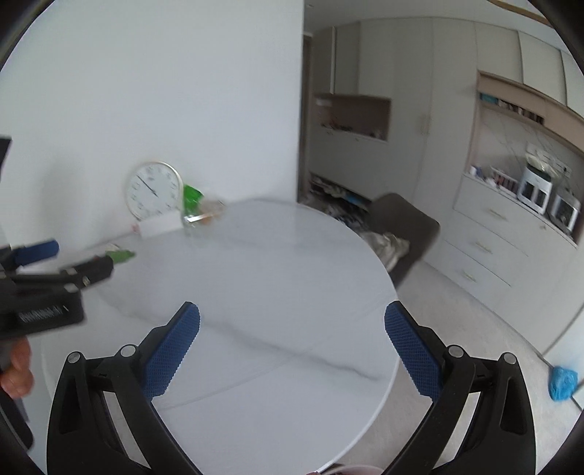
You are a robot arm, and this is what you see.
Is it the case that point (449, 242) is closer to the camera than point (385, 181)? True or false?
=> True
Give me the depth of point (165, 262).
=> Roughly 0.69m
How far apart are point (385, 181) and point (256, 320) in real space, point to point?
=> Roughly 1.96m
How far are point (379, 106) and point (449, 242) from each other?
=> Roughly 1.51m
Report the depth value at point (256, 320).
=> Roughly 0.53m
